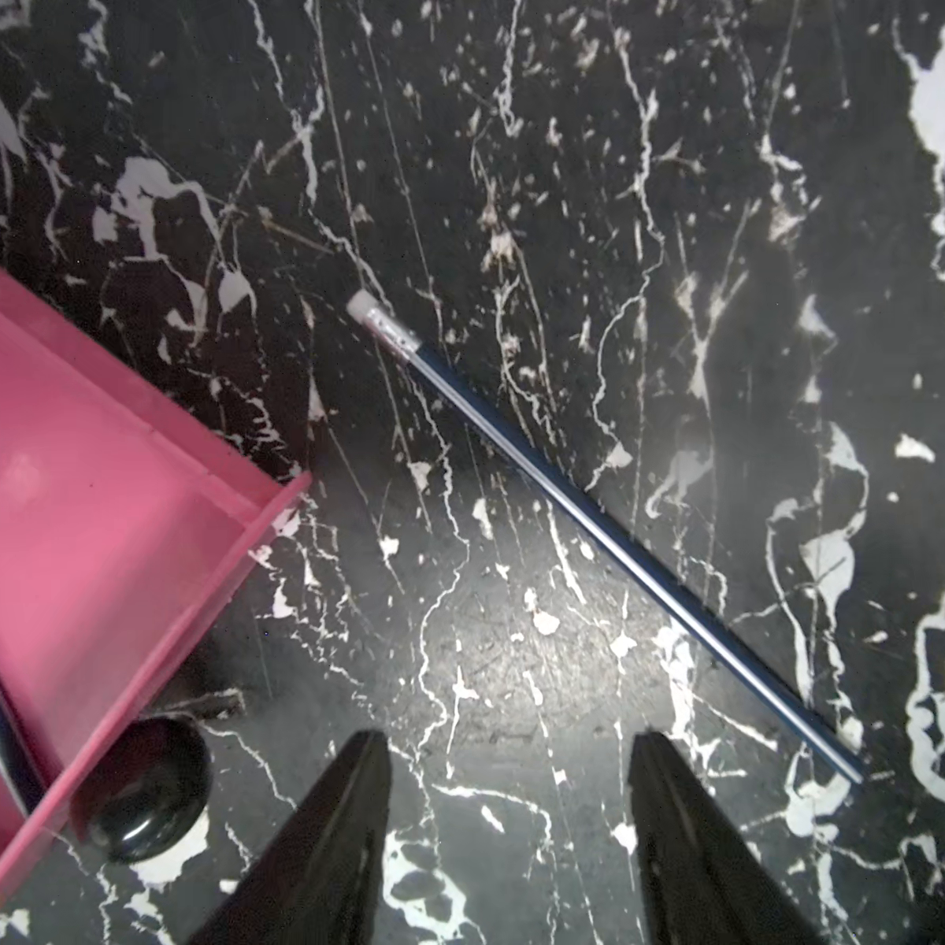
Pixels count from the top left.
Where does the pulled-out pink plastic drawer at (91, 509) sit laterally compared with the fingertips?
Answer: 11.0 cm to the left
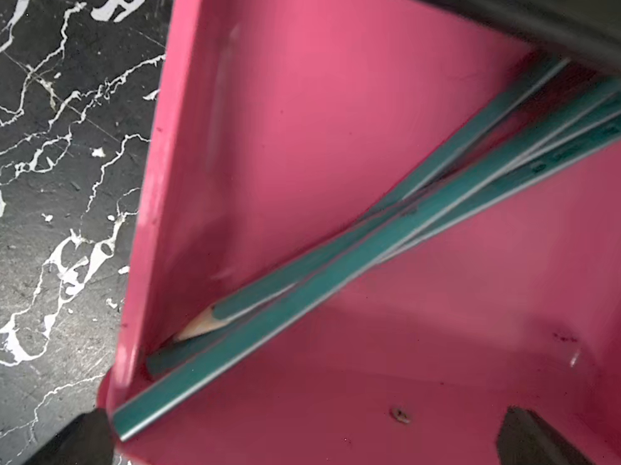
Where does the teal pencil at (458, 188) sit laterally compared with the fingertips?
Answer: 4.3 cm to the right
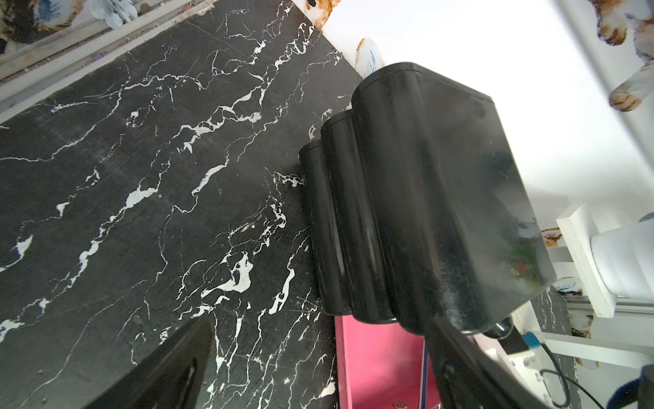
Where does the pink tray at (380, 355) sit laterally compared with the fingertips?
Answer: 8.0 cm to the right
